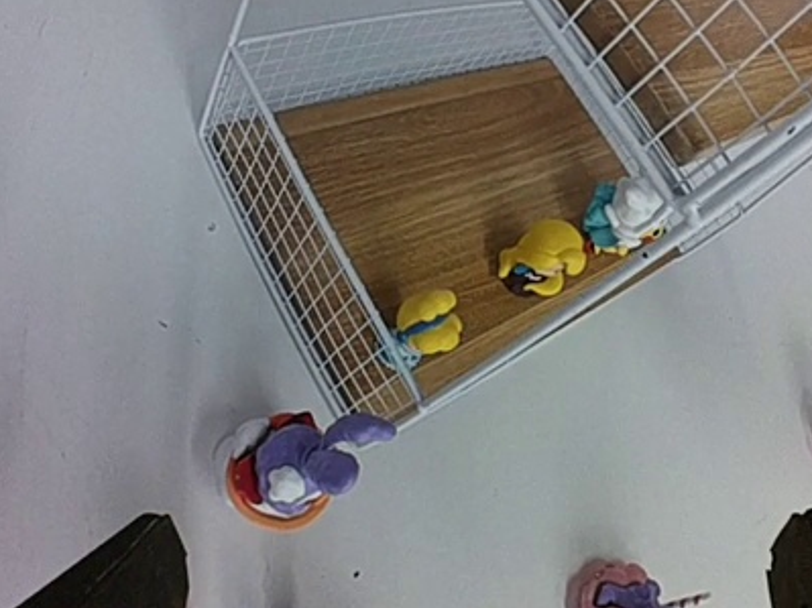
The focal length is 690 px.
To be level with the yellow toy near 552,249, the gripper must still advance twenty-seven centimetres.
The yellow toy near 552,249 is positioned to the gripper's right.
